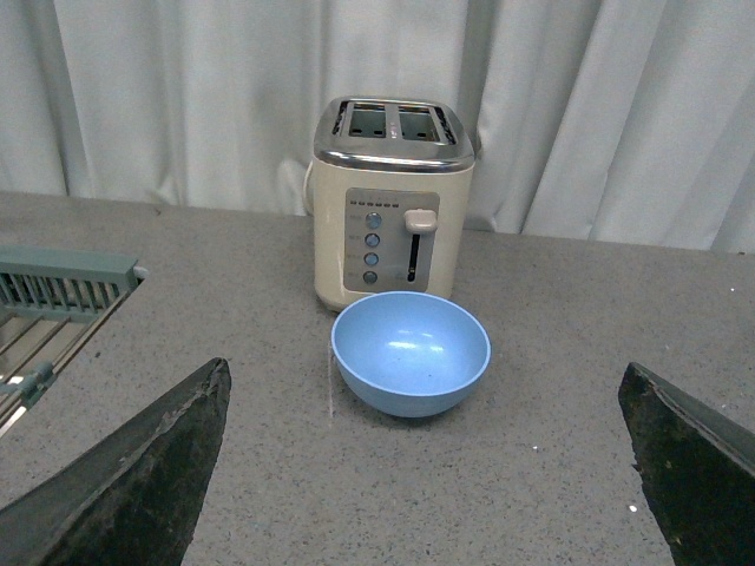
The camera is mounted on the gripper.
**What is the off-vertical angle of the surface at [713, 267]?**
90°

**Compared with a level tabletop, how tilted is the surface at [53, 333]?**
8°

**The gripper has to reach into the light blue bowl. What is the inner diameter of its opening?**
13.1 centimetres

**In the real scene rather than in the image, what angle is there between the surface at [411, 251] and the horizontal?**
87°

